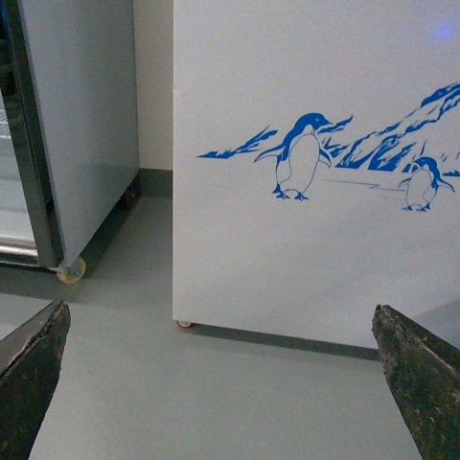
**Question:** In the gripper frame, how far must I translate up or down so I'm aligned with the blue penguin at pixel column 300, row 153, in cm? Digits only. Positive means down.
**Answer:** 9

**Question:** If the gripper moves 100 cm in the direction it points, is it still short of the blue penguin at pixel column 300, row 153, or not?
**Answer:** No.

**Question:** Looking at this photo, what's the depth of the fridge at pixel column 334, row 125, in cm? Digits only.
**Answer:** 48

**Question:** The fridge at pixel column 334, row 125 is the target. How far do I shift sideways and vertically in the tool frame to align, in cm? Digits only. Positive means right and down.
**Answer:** (18, 5)

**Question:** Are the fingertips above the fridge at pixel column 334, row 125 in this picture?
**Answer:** No.

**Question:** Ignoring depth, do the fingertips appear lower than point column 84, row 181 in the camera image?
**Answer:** Yes.

